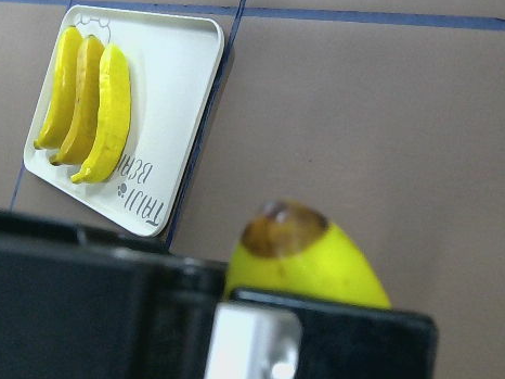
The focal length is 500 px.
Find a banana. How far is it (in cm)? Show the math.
Pixel: (57, 122)
Edge pixels: (48, 148), (77, 30)
Apparent size = sqrt((77 - 48)^2 + (148 - 30)^2) = 122 px
Actual size: about 17.9 cm
Depth = focal length * actual size / apparent size = 500 * 17.9 / 122 = 73.4 cm
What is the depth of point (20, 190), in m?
0.823
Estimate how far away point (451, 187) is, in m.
0.390
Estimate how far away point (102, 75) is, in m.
0.655
